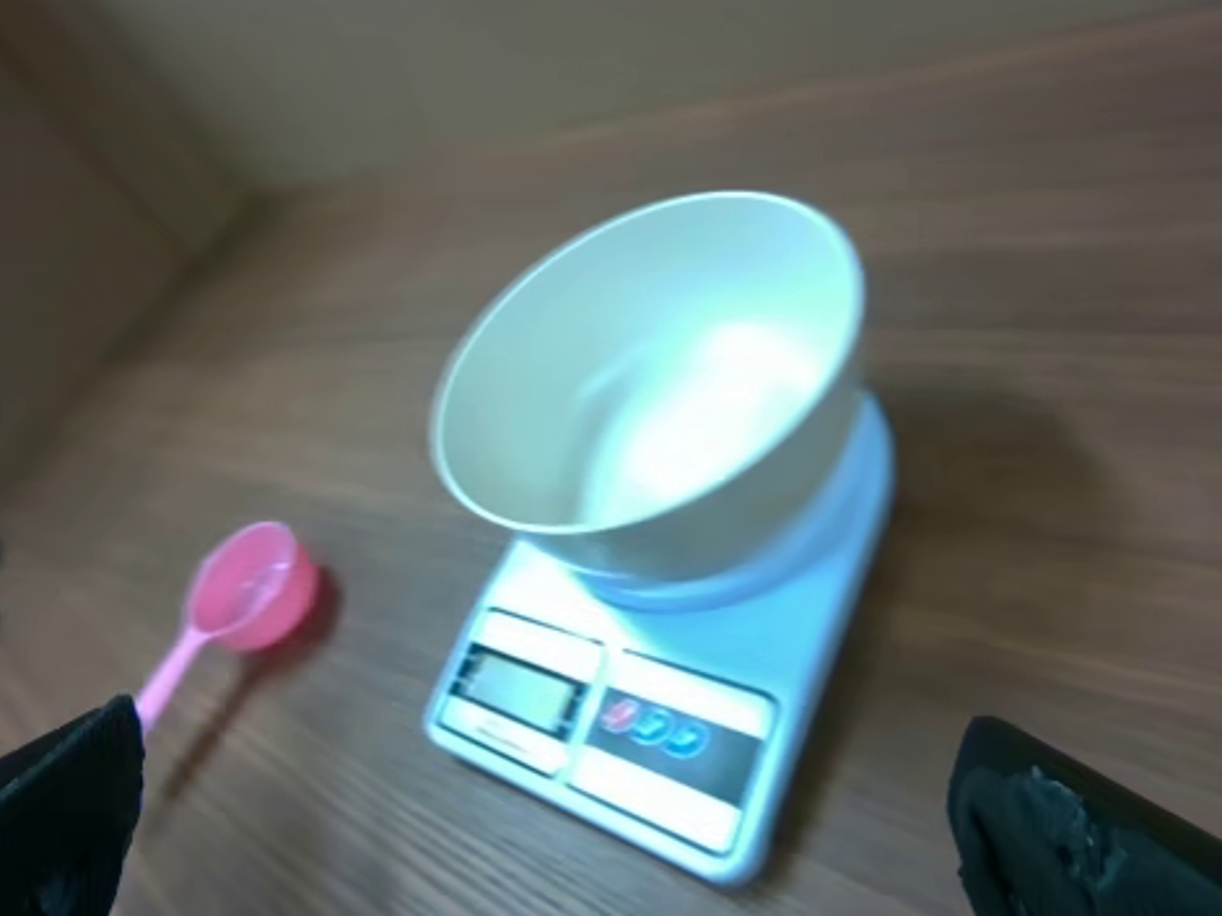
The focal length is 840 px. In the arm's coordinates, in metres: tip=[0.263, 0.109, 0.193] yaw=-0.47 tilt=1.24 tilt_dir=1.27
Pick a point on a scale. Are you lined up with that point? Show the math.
Scale: at (665, 696)
Going straight down, the gripper lands: below the picture
Gap right in the picture ~ -0.048 m
Gap up in the picture ~ 0.108 m
Picture right, in the arm's axes = (cos(yaw), sin(yaw)) = (cos(-0.47), sin(-0.47)) = (0.892, -0.453)
Picture up, in the arm's axes = (-sin(yaw), cos(yaw)) = (0.453, 0.892)
Move = gap right * picture right + gap up * picture up = -0.048 * (0.892, -0.453) + 0.108 * (0.453, 0.892) = (0.006, 0.118) m
New position = tip + move = (0.263, 0.109) + (0.006, 0.118) = (0.269, 0.227) m
Distance to move = sqrt(0.006**2 + 0.118**2) = 0.118 m
Lined up (within 0.02 m)? 0.118 >= 0.02, so no
